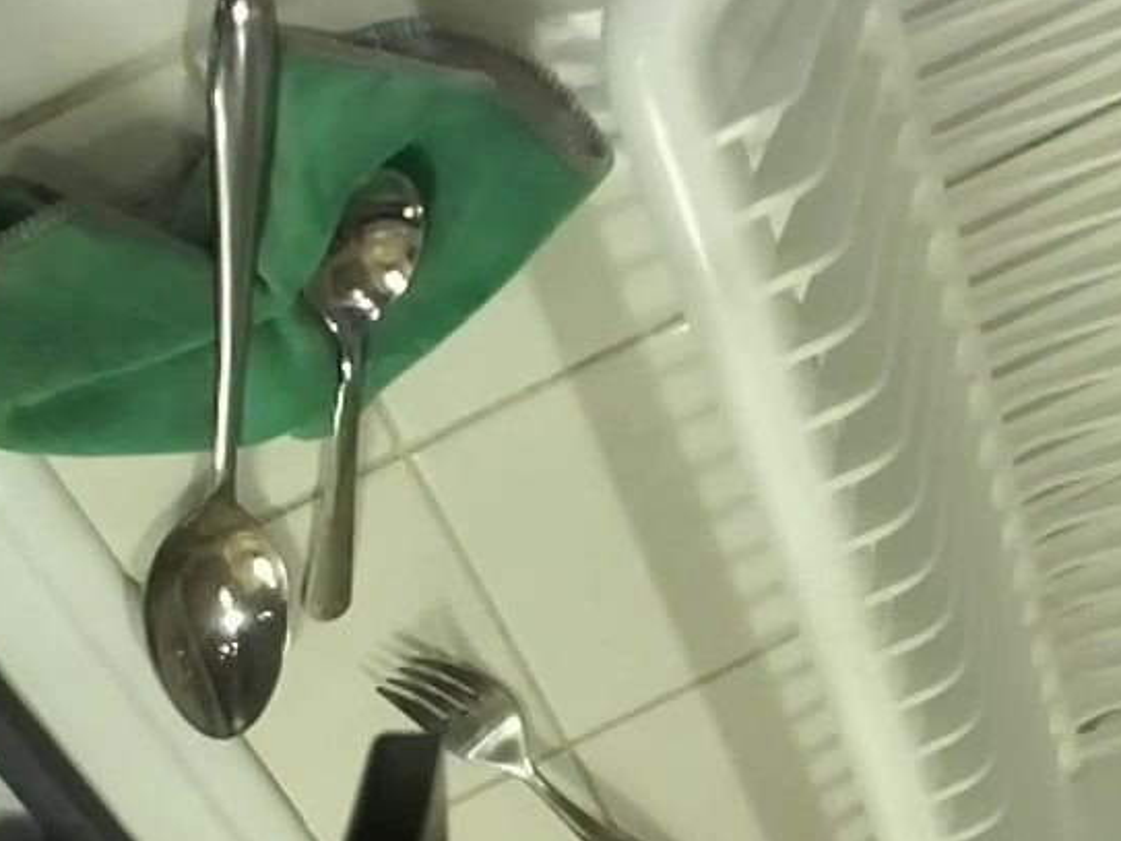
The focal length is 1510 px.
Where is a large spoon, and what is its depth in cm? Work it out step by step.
Pixel: (213, 581)
Opposite edges: (216, 1), (216, 736)
Apparent size = 736 − 1 = 735 px
Actual size ≈ 18.2 cm
Depth = focal length × actual size ÷ apparent size = 1510 × 18.2 ÷ 735 = 37.4 cm
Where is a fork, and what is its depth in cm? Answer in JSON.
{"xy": [444, 691], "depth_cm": 44.0}
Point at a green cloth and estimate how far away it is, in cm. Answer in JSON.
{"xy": [40, 354], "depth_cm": 32.3}
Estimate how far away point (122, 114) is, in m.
0.34
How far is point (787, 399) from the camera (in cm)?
29.2
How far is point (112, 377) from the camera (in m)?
0.34
